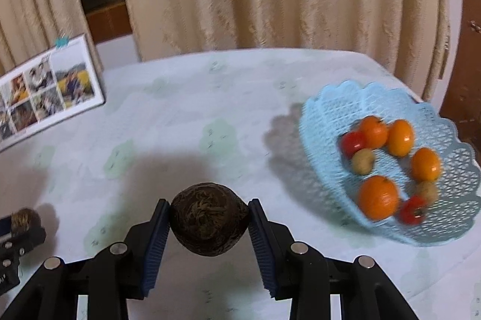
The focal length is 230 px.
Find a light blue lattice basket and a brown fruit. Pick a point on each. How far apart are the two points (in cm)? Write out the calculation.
Light blue lattice basket: pixel (336, 109), depth ≈ 22.9 cm
Brown fruit: pixel (208, 216), depth ≈ 10.5 cm
Offset in the image plane ≈ 16.5 cm
Depth offset = 22.9 − 10.5 = 12.4 cm
Total distance = √(offset in the image plane² + depth offset²) = √(16.5² + 12.4²) = 20.6 cm
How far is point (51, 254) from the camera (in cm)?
17.3
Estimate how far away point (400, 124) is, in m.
0.18
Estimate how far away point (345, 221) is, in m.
0.16
